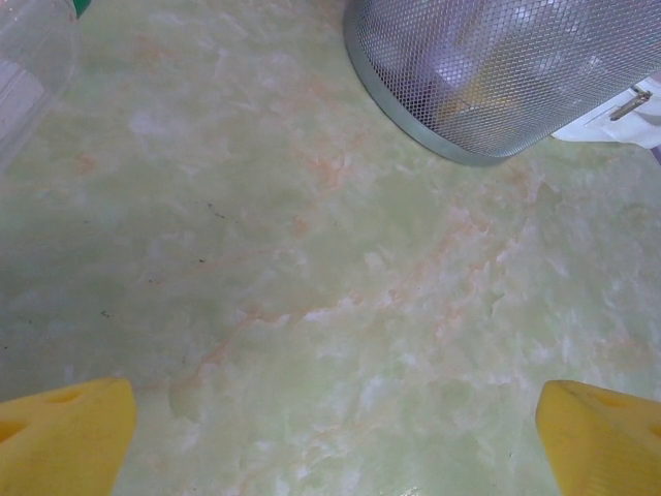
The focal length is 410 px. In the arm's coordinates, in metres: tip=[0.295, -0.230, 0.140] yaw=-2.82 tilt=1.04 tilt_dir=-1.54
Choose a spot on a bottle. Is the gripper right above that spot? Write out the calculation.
Bottle: pixel (24, 67)
Spot straight below the gripper: (222, 411)
Gap right in the image ≈ -0.127 m
Gap up in the image ≈ 0.155 m
Image right, in the arm's axes = (cos(yaw), sin(yaw)) = (cos(-2.82), sin(-2.82)) = (-0.949, -0.316)
Image up, in the arm's axes = (-sin(yaw), cos(yaw)) = (0.316, -0.949)
Move = gap right × image right + gap up × image up = -0.127 × (-0.949, -0.316) + 0.155 × (0.316, -0.949) = (0.170, -0.107) m
Goal = tip + move = (0.295, -0.230) + (0.170, -0.107) = (0.465, -0.337) m
Length of the move = √(0.170² + (-0.107)²) = 0.201 m
Lined up (within 0.02 m)? 0.201 ≥ 0.02, so no
